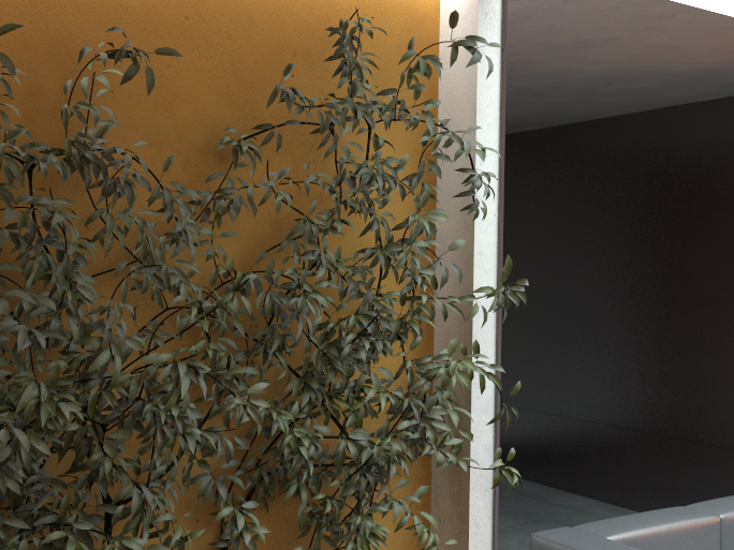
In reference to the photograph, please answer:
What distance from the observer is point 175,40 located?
325 cm

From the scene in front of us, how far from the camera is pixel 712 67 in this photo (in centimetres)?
551

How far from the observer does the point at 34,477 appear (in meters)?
2.73

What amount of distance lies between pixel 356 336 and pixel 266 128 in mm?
779

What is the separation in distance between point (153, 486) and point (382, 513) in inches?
33.0

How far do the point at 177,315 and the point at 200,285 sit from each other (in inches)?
10.1

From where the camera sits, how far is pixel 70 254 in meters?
2.90

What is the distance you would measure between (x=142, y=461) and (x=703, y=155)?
15.7 feet

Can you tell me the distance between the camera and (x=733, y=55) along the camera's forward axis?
17.1 feet

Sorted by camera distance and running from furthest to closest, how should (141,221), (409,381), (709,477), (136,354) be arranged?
(709,477) > (409,381) > (136,354) > (141,221)

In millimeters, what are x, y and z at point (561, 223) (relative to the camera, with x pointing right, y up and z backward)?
(1601, 423, -7759)

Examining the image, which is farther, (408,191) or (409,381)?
(408,191)

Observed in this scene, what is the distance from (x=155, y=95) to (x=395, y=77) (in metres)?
0.98

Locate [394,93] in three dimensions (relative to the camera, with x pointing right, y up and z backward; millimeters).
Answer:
(108, 711, -3726)

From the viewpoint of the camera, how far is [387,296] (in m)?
3.42

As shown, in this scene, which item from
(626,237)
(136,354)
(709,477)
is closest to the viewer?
(136,354)

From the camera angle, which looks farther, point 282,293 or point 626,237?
point 626,237

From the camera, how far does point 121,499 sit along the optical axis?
297 cm

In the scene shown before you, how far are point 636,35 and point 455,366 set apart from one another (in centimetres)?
241

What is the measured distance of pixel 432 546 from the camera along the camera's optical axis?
134 inches

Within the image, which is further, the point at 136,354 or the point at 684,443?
the point at 684,443

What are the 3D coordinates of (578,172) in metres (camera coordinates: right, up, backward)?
(1.71, 0.83, -7.60)

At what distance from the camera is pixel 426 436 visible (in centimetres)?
332
